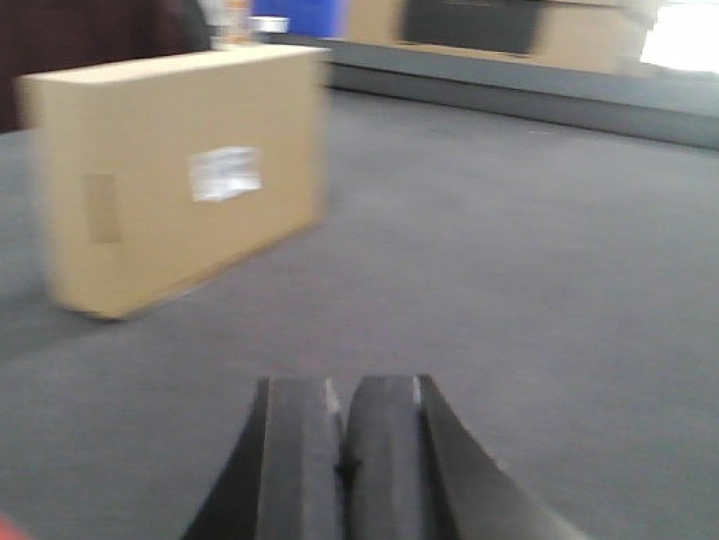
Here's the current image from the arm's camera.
the spot at (x=539, y=529) range from camera: 76 mm
farther-by the spot at (x=361, y=160) vs the spot at (x=159, y=155): 365 mm
depth to the spot at (x=186, y=375): 386 mm
